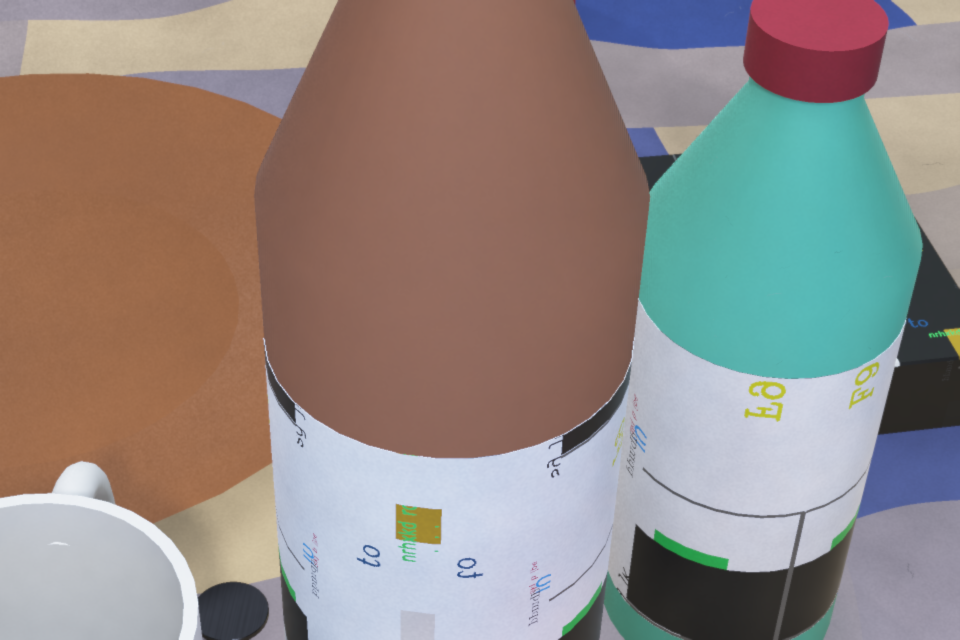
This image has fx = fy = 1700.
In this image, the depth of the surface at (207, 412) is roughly 53.4 centimetres.
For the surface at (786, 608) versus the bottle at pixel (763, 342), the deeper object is the surface at (786, 608).
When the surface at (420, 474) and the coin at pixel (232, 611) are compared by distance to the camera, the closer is the surface at (420, 474).
